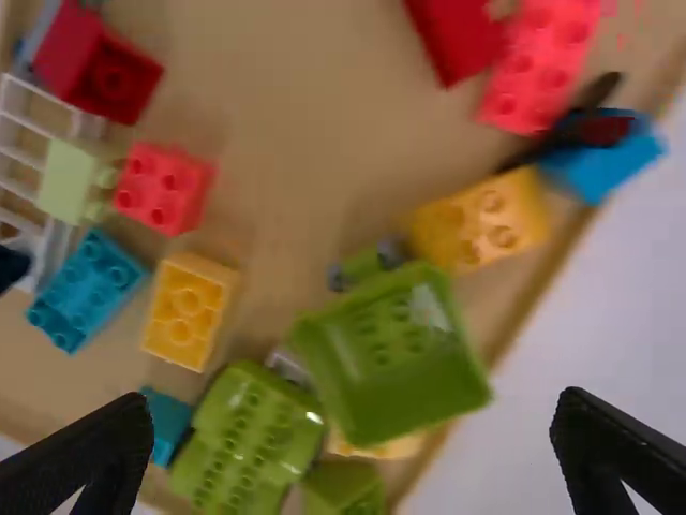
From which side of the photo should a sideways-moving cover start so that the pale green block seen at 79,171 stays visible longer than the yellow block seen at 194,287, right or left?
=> right
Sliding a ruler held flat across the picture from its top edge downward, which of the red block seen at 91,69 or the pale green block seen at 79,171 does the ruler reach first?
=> the red block
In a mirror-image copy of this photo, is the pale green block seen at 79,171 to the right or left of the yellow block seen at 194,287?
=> right
